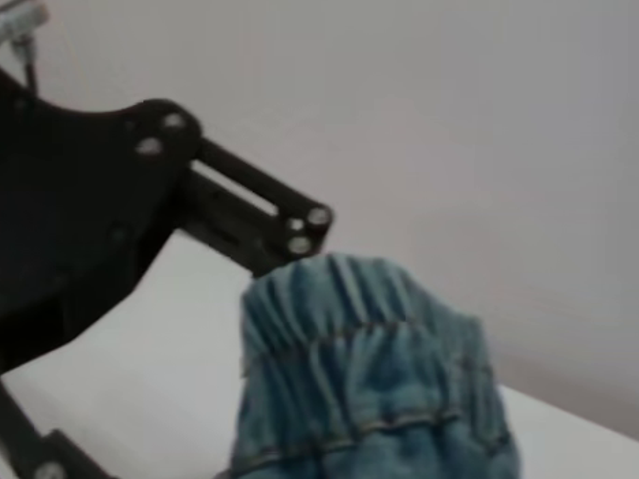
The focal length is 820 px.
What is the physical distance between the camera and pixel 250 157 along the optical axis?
27.33 inches

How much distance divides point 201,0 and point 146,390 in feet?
1.014

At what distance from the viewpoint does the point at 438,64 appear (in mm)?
504

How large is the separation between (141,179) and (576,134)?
0.334m

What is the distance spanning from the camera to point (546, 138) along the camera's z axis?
1.523 ft

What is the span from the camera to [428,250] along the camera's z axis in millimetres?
572

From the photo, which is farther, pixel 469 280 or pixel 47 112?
pixel 469 280

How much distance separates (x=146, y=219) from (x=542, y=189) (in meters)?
0.356

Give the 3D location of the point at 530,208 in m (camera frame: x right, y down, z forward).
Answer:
(0.125, -0.019, 0.491)

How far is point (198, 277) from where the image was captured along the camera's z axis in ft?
2.411

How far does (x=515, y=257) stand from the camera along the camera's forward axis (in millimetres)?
514

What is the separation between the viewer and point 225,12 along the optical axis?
646mm

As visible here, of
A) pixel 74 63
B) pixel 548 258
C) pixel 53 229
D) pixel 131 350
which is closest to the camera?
pixel 53 229

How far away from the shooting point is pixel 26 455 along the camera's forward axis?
0.457 ft

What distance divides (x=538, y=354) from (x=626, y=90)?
0.186 meters

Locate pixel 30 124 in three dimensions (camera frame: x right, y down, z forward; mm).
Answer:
(-58, -23, 168)

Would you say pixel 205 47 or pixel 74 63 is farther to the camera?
pixel 74 63

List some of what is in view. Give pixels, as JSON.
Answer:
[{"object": "waist", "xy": [359, 340]}]
